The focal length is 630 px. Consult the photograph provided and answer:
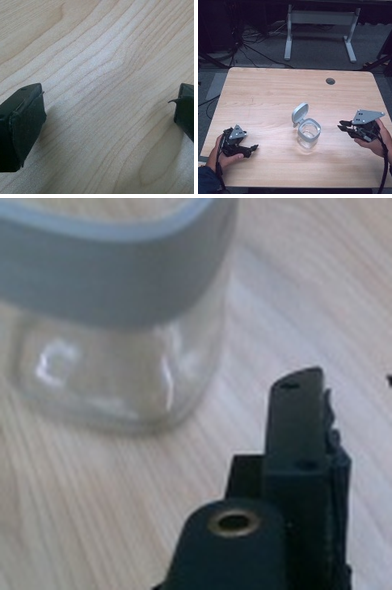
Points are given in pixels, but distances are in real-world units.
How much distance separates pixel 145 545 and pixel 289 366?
0.087 m

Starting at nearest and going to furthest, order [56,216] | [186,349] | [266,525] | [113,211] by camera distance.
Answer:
[266,525] → [56,216] → [186,349] → [113,211]

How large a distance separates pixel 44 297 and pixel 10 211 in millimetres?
26

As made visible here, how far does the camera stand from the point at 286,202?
0.944 feet

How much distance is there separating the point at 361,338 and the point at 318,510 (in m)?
0.188

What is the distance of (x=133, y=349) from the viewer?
22.7 centimetres

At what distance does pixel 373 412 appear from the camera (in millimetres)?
236

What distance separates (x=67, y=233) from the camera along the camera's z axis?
0.141 meters

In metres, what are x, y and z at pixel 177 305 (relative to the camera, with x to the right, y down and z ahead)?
(-0.004, -0.023, 0.167)

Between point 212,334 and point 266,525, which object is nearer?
point 266,525

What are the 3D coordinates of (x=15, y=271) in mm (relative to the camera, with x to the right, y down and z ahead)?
(-42, -29, 158)

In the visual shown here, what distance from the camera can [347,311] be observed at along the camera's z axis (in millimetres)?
259

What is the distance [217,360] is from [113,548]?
7.9cm

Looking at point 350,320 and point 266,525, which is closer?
point 266,525

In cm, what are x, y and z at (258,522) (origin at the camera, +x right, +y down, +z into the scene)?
(0.7, 1.5, 7.2)

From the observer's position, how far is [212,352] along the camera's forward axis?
0.245 metres

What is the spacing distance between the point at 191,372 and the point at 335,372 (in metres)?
0.057

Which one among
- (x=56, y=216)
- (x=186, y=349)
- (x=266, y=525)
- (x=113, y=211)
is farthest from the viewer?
(x=113, y=211)

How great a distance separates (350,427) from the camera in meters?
0.233

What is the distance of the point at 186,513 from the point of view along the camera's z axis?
0.217 metres

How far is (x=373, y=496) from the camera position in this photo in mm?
221

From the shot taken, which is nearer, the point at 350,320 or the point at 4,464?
the point at 4,464
